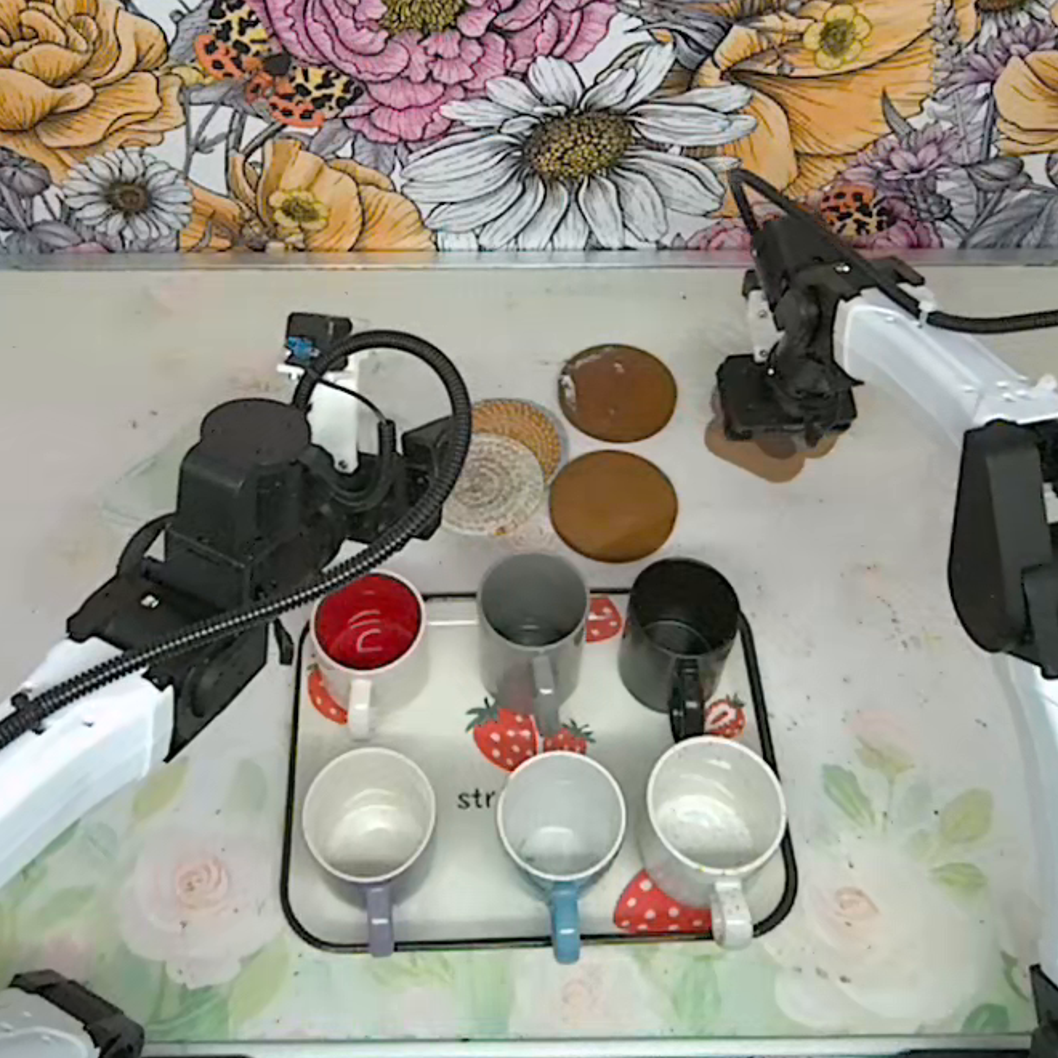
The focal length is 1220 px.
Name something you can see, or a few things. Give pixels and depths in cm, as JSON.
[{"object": "white mug purple handle", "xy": [369, 815], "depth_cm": 86.6}, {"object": "white mug blue handle", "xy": [563, 824], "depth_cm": 86.5}, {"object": "grey mug", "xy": [531, 613], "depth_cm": 91.0}, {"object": "black mug", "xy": [680, 627], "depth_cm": 94.8}, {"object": "strawberry print serving tray", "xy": [462, 821], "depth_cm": 87.8}]
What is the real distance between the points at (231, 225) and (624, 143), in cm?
41.3
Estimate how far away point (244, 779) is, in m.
0.90
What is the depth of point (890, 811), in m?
0.88
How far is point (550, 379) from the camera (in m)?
1.15
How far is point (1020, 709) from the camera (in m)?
0.68
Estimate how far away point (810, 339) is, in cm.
86.8
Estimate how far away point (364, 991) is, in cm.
80.8
